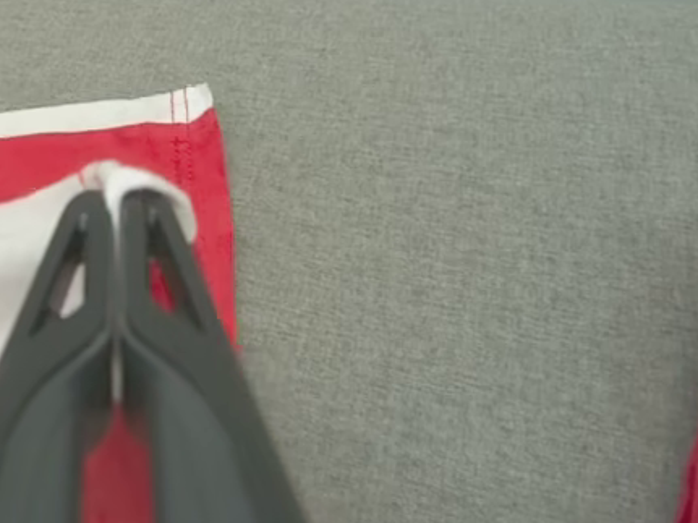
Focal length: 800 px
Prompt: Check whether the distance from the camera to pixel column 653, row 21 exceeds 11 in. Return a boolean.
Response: true

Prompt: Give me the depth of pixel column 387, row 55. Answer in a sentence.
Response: The range from the camera to pixel column 387, row 55 is 12.9 in.

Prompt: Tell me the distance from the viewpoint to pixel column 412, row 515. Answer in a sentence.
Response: Pixel column 412, row 515 is at a depth of 9.1 in.

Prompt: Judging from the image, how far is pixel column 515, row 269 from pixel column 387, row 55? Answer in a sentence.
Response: A straight line from pixel column 515, row 269 to pixel column 387, row 55 would be 4.1 in long.

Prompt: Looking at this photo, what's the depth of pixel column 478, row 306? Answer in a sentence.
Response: The camera's distance to pixel column 478, row 306 comes out to 10.4 in.

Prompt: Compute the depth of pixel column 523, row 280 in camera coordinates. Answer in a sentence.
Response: The camera's distance to pixel column 523, row 280 comes out to 10.7 in.

